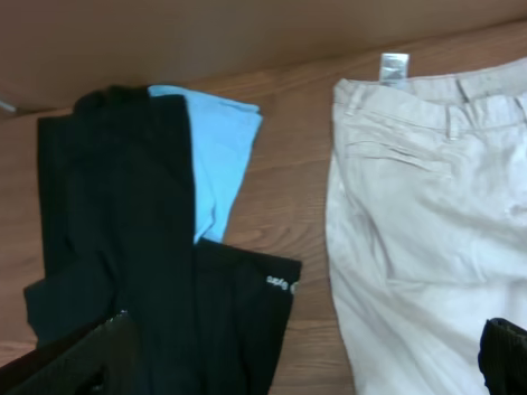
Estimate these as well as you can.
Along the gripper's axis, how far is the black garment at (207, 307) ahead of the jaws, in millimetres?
About 290 millimetres.
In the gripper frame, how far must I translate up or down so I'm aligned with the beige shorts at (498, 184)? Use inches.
Down: 4.4 inches.
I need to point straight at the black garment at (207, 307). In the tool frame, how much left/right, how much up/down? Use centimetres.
Left: 13.1 centimetres; down: 25.5 centimetres.
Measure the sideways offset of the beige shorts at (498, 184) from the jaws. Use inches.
Right: 9.6 inches.
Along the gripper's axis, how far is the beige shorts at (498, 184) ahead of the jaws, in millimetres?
About 358 millimetres.
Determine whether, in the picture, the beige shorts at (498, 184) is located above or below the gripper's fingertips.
Above.
